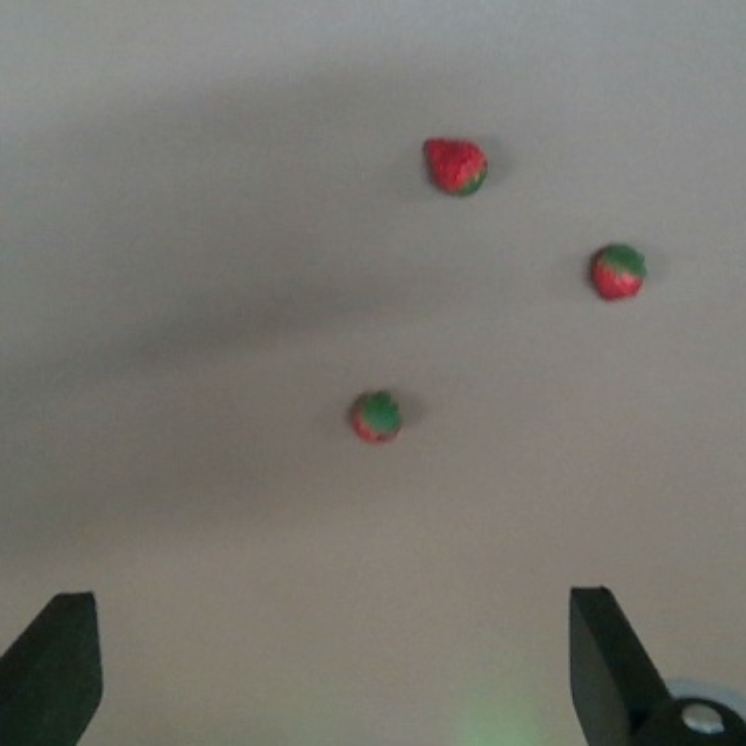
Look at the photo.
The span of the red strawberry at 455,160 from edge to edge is 0.034 metres.
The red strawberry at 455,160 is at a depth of 0.466 metres.
